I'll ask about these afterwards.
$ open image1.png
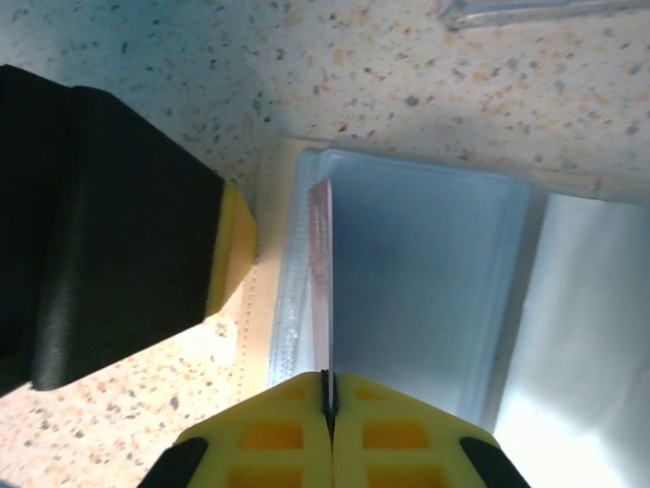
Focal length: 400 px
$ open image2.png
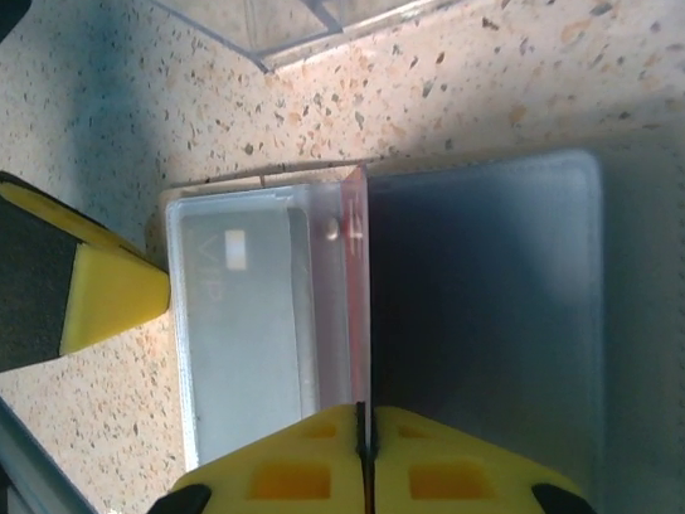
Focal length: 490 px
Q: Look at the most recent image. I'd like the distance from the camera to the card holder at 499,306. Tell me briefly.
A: Approximately 96 millimetres.
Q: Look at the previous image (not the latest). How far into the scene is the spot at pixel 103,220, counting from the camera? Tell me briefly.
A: Looks like 76 millimetres.
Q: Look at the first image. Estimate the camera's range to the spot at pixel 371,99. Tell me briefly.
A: About 126 millimetres.
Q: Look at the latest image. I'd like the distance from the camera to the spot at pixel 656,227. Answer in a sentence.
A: Its depth is about 81 millimetres.
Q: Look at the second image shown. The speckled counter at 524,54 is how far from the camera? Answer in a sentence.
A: The depth is 93 millimetres.
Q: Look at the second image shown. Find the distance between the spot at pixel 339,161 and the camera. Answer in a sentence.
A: It's about 126 millimetres away.
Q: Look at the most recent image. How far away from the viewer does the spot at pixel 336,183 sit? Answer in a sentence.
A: It's about 124 millimetres away.
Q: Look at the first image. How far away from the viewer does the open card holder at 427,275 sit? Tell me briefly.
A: 123 millimetres or so.
